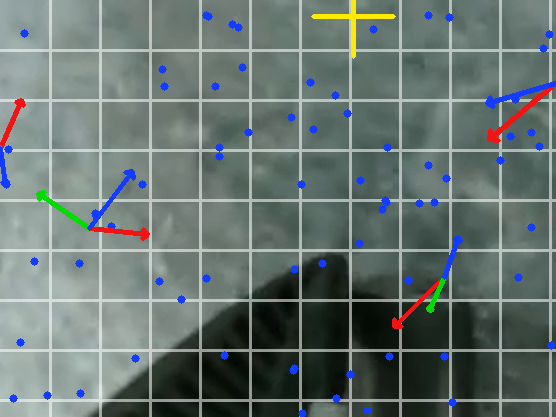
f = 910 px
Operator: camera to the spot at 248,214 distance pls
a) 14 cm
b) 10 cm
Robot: a) 14 cm
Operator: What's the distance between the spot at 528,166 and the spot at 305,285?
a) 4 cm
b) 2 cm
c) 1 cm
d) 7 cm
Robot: a) 4 cm
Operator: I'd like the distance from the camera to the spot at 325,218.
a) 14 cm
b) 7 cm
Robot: a) 14 cm
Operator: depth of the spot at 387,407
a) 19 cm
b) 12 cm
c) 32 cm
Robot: b) 12 cm
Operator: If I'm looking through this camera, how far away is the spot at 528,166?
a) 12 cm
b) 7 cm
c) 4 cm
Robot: a) 12 cm
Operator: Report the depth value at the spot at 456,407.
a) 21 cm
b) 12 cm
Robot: b) 12 cm
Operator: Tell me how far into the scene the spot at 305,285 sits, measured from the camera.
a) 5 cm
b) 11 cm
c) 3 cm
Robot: b) 11 cm
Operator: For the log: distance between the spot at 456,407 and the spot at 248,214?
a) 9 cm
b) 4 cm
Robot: b) 4 cm
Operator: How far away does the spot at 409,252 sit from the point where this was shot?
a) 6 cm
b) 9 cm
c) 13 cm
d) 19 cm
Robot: c) 13 cm
